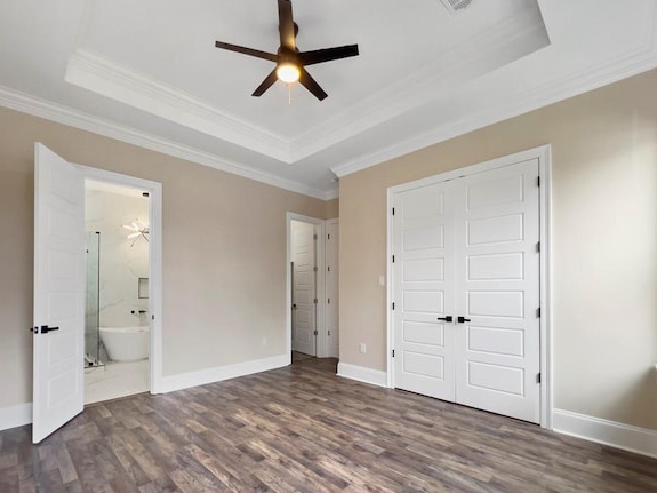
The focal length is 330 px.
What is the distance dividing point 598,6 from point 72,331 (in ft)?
16.3

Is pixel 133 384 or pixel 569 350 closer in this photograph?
pixel 569 350

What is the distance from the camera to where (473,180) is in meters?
3.55

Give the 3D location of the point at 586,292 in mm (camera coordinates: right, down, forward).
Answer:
(2164, 382, 2827)

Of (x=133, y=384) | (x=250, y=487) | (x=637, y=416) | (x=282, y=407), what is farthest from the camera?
(x=133, y=384)

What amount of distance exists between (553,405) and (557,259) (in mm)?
1281

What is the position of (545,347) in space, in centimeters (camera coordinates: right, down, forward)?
(193, 89, 299)

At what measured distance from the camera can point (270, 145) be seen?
4.45 m

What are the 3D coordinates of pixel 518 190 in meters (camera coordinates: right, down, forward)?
(1.83, -0.55, 3.22)

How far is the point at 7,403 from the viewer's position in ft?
9.28

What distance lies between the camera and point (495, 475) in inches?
89.7

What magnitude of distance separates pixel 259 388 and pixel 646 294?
389 centimetres

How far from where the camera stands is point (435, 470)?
7.62ft

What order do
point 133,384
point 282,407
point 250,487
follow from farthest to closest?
point 133,384 > point 282,407 > point 250,487

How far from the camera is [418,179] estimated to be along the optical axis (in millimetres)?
4043

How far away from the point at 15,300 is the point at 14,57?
209 centimetres

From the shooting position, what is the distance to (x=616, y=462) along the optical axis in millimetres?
2438

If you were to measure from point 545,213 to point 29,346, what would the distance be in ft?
16.2

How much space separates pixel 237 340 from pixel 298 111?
3215mm

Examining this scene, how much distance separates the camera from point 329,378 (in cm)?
460

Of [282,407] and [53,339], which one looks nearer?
[53,339]

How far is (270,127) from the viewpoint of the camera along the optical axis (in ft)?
13.8

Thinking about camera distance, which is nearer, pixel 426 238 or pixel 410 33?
pixel 410 33
